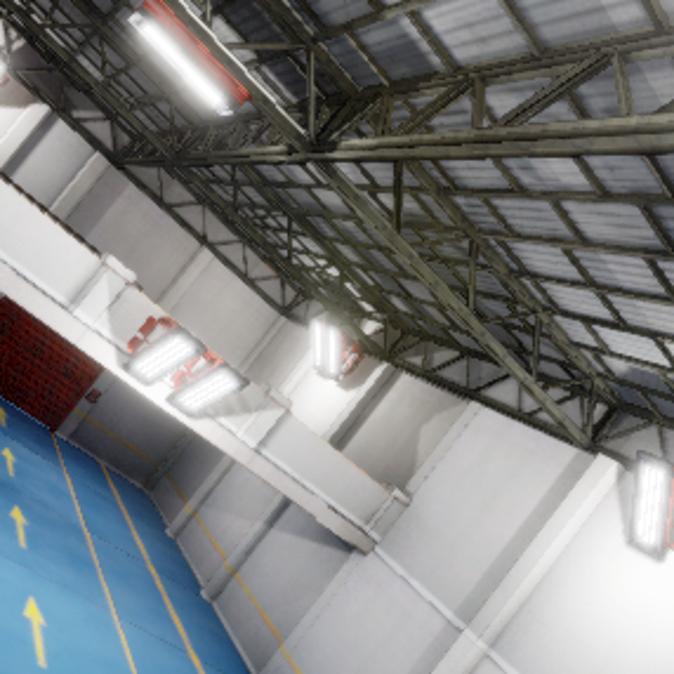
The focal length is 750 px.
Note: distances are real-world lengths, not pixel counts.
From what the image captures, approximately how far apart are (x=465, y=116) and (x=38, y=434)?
18.2 meters

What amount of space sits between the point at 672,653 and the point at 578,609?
5.53 feet

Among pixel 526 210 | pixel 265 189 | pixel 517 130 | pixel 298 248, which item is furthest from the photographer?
pixel 298 248

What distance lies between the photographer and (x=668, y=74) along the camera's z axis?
6606mm

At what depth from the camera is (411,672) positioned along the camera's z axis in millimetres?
13337

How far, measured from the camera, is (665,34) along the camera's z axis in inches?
238

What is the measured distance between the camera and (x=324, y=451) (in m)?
15.3

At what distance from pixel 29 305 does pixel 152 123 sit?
408 inches

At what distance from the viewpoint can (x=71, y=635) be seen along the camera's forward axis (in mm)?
11984

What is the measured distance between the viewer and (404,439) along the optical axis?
18.2 meters

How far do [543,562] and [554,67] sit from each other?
858 centimetres

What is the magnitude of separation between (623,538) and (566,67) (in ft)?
26.8

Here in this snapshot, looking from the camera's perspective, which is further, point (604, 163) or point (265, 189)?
point (265, 189)

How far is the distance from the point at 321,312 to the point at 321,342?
10.8 feet

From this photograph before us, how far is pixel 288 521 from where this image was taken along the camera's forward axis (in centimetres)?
1932

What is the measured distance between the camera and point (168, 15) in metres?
9.43

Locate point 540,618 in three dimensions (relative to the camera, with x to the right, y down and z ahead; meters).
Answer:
(3.39, 4.75, 12.31)

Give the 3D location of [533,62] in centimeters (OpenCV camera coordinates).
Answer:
(182, -250, 737)

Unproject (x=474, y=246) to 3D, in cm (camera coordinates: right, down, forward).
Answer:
(214, -135, 1209)

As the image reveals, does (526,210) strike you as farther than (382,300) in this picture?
No

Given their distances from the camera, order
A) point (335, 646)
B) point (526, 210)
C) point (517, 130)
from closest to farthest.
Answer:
point (517, 130) < point (526, 210) < point (335, 646)

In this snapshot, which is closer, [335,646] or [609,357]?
[609,357]

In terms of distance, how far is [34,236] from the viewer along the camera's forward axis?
12.2m
